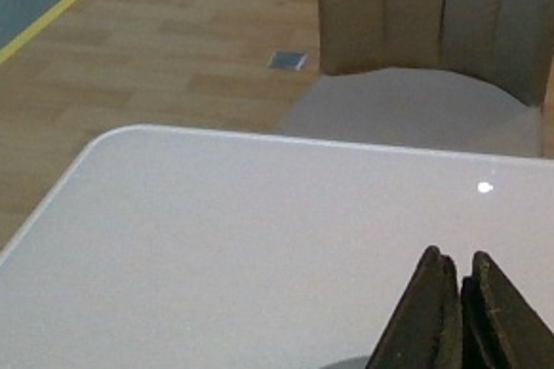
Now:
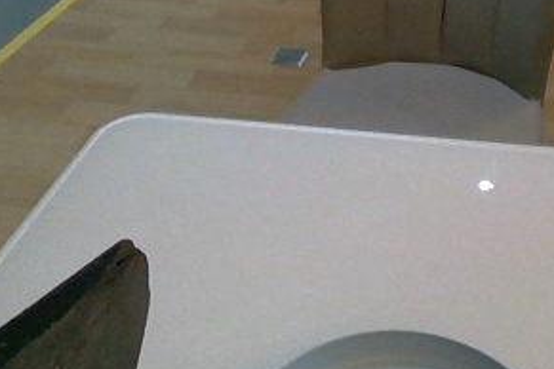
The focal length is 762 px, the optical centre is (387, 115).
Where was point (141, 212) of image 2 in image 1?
[132, 226]
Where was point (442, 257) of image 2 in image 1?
hidden
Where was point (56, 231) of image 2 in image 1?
[45, 246]
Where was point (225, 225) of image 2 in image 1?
[218, 240]
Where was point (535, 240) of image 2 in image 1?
[535, 256]
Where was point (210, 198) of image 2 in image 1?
[203, 213]
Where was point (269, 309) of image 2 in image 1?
[262, 329]
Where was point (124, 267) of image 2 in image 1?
on the gripper
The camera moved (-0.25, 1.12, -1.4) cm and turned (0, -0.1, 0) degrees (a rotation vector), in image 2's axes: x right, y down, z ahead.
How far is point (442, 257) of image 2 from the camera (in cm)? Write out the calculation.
Match in image 1: hidden, so can't triangulate
Depth ≈ 64.5 cm
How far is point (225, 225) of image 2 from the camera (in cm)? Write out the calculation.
Match in image 1: (218, 240)
Lens distortion: small
Without the rotation = (218, 240) rotated by (0, 0.1, 0) degrees = (219, 240)
Parallax in y = 240 − 225 = 15 px
Pixels from centre = 240 − 115 = 125 px
Depth = (focal length × move down − pixels from centre × move ahead) ÷ parallax = (762 × 1.12 − 125 × (-1.4)) ÷ 15 = (853.44 − (-175)) ÷ 15 = 1028.44 ÷ 15 = 68.6 cm
